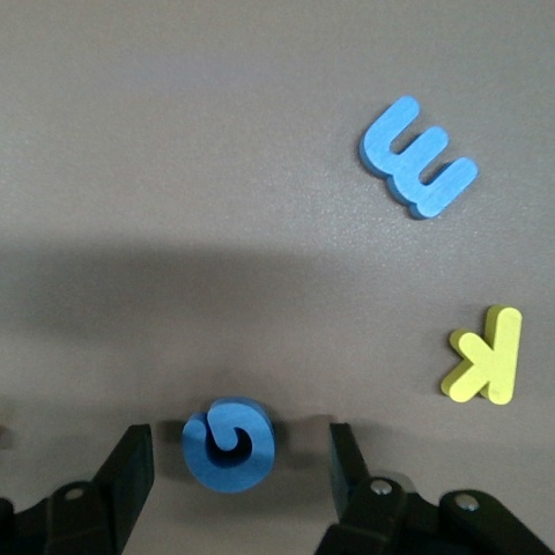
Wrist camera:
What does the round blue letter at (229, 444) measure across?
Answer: 32 millimetres
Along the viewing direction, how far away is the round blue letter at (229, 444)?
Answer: 154 millimetres
